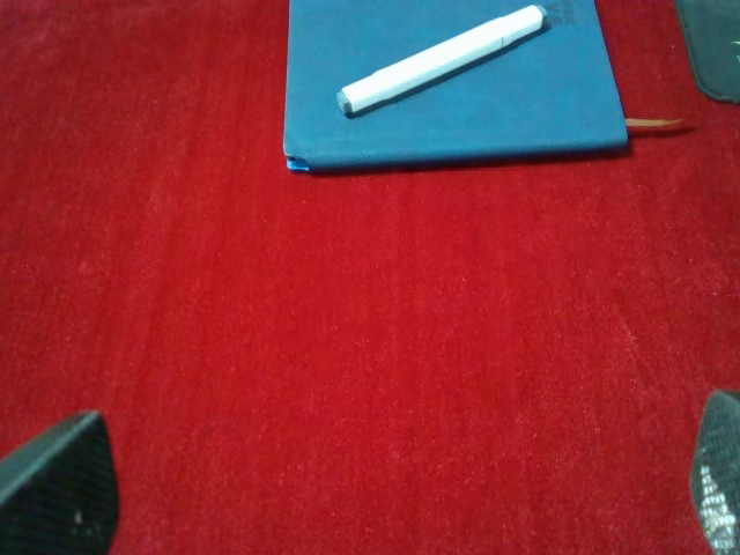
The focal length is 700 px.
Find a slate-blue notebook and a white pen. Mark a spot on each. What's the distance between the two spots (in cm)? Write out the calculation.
Slate-blue notebook: at (544, 97), depth ≈ 44.4 cm
White pen: at (494, 35), depth ≈ 45.6 cm
Offset across the image ≈ 5.2 cm
Depth offset = 45.6 - 44.4 = 1.2 cm
Distance = √(offset across the image² + depth offset²) = √(5.2² + 1.2²) = 5.3 cm
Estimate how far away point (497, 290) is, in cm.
39.2
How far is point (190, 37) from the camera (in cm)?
51.7
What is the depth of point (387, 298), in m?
0.39
